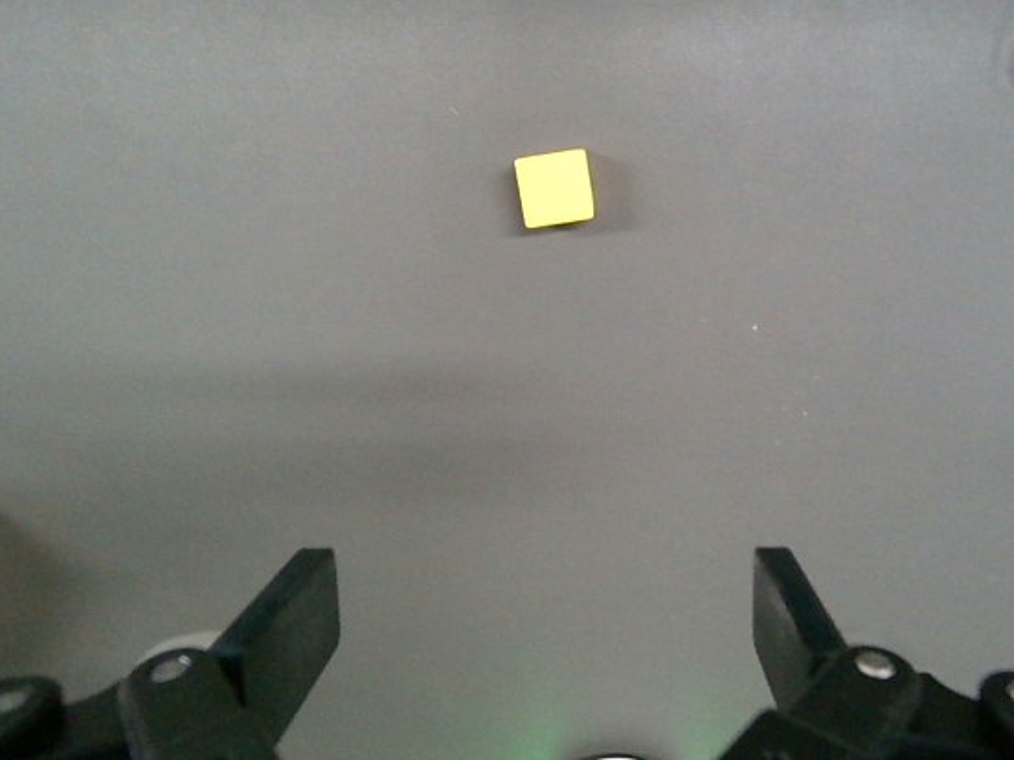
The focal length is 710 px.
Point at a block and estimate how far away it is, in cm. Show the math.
Pixel: (553, 188)
Endpoints: (548, 152), (561, 224)
Span in pixels = sqrt((561 - 548)^2 + (224 - 152)^2) = 73 px
Actual span ≈ 5.2 cm
Depth = focal length * actual span / span in pixels = 710 * 5.2 / 73 = 50.6 cm
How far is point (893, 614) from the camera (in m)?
0.637
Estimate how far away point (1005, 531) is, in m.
0.615
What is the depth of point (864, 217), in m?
0.556
